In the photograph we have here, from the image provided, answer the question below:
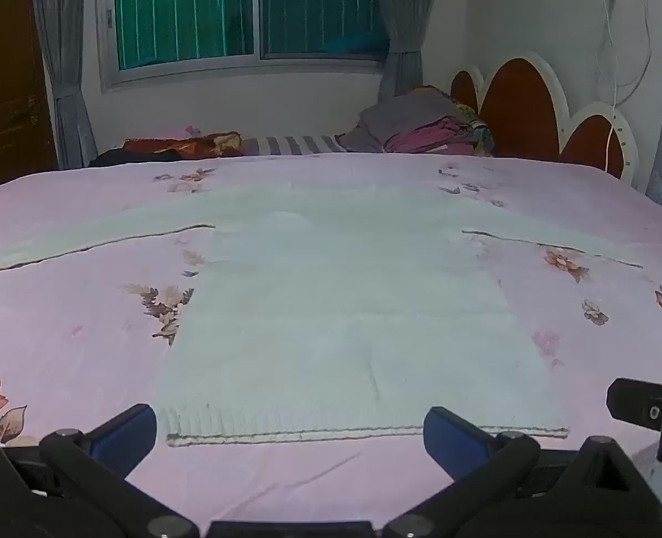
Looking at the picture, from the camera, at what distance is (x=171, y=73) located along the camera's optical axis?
200.2 cm

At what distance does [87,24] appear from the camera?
5.606 feet

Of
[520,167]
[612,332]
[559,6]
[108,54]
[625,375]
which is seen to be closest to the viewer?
[625,375]

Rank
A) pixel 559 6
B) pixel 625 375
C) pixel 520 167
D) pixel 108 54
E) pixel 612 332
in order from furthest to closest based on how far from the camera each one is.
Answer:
pixel 108 54 → pixel 559 6 → pixel 520 167 → pixel 612 332 → pixel 625 375

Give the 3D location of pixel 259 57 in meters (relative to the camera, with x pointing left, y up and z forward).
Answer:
(0.377, 1.215, 2.096)

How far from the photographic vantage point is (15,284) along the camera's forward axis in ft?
1.441

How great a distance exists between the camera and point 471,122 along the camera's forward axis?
1805 millimetres

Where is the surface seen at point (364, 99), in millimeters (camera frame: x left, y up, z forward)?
(-210, 1011, 2297)

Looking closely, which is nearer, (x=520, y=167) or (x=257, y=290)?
(x=257, y=290)

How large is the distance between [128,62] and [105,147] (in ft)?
1.713

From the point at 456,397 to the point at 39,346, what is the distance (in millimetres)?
420

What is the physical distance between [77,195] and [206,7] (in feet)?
5.861

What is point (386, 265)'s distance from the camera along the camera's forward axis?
522 mm

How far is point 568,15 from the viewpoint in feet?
4.227

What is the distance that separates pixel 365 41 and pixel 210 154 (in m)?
1.275

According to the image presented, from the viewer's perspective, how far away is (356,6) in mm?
2061

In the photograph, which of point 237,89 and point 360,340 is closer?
point 360,340

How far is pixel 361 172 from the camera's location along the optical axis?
850 millimetres

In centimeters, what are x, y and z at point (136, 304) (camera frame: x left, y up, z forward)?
(21.8, -3.6, 42.4)

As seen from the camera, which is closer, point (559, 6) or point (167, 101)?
point (559, 6)

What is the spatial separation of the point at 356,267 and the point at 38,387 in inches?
15.25

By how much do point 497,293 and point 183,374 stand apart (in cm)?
37.6

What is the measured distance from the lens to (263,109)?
7.249 feet
